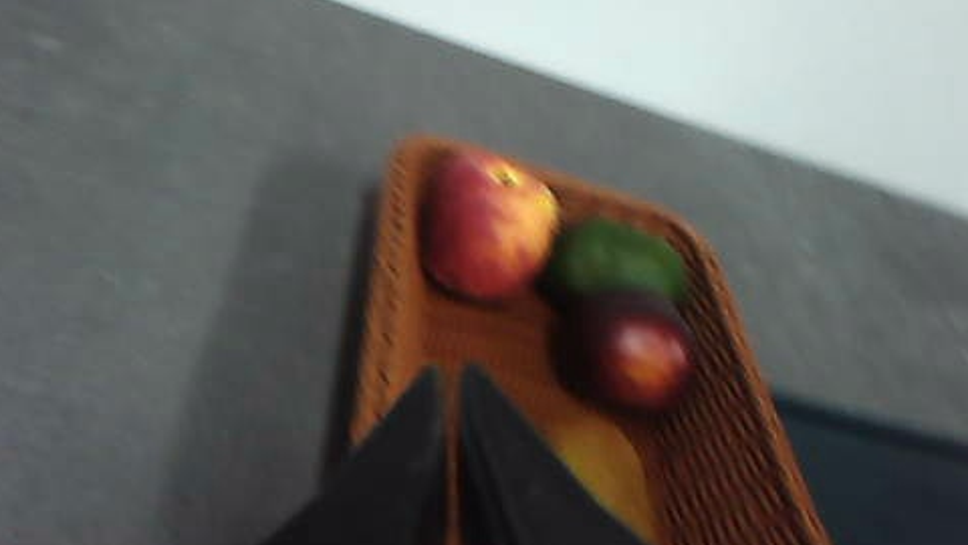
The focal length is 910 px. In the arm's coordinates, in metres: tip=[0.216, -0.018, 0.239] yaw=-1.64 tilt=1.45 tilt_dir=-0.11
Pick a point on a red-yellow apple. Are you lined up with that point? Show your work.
Red-yellow apple: at (487, 223)
Where the gripper would land, going straight down: below the picture
Error right in the picture ≈ 0.065 m
Error up in the picture ≈ 0.292 m
Picture right, in the arm's axes = (cos(yaw), sin(yaw)) = (cos(-1.64), sin(-1.64)) = (-0.069, -0.998)
Picture up, in the arm's axes = (-sin(yaw), cos(yaw)) = (0.998, -0.069)
Move = error right × picture right + error up × picture up = 0.065 × (-0.069, -0.998) + 0.292 × (0.998, -0.069) = (0.287, -0.085) m
Goal = tip + move = (0.216, -0.018) + (0.287, -0.085) = (0.503, -0.103) m
Distance to move = √(0.287² + (-0.085)²) = 0.299 m
Lined up (within 0.02 m)? 0.299 ≥ 0.02, so no
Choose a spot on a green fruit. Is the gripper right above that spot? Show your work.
Green fruit: at (614, 259)
Where the gripper would land, going straight down: below the picture
Error right in the picture ≈ 0.141 m
Error up in the picture ≈ 0.311 m
Picture right, in the arm's axes = (cos(yaw), sin(yaw)) = (cos(-1.64), sin(-1.64)) = (-0.069, -0.998)
Picture up, in the arm's axes = (-sin(yaw), cos(yaw)) = (0.998, -0.069)
Move = error right × picture right + error up × picture up = 0.141 × (-0.069, -0.998) + 0.311 × (0.998, -0.069) = (0.301, -0.162) m
Goal = tip + move = (0.216, -0.018) + (0.301, -0.162) = (0.517, -0.180) m
Distance to move = √(0.301² + (-0.162)²) = 0.342 m
Lined up (within 0.02 m)? 0.342 ≥ 0.02, so no
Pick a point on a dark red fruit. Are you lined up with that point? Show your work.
Dark red fruit: at (636, 352)
Where the gripper would land, going straight down: below the picture
Error right in the picture ≈ 0.143 m
Error up in the picture ≈ 0.245 m
Picture right, in the arm's axes = (cos(yaw), sin(yaw)) = (cos(-1.64), sin(-1.64)) = (-0.069, -0.998)
Picture up, in the arm's axes = (-sin(yaw), cos(yaw)) = (0.998, -0.069)
Move = error right × picture right + error up × picture up = 0.143 × (-0.069, -0.998) + 0.245 × (0.998, -0.069) = (0.235, -0.160) m
Goal = tip + move = (0.216, -0.018) + (0.235, -0.160) = (0.451, -0.178) m
Distance to move = √(0.235² + (-0.160)²) = 0.284 m
Lined up (within 0.02 m)? 0.284 ≥ 0.02, so no
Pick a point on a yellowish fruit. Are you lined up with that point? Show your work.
Yellowish fruit: at (599, 461)
Where the gripper would land, going straight down: below the picture
Error right in the picture ≈ 0.116 m
Error up in the picture ≈ 0.169 m
Picture right, in the arm's axes = (cos(yaw), sin(yaw)) = (cos(-1.64), sin(-1.64)) = (-0.069, -0.998)
Picture up, in the arm's axes = (-sin(yaw), cos(yaw)) = (0.998, -0.069)
Move = error right × picture right + error up × picture up = 0.116 × (-0.069, -0.998) + 0.169 × (0.998, -0.069) = (0.161, -0.127) m
Goal = tip + move = (0.216, -0.018) + (0.161, -0.127) = (0.377, -0.145) m
Distance to move = √(0.161² + (-0.127)²) = 0.205 m
Lined up (within 0.02 m)? 0.205 ≥ 0.02, so no
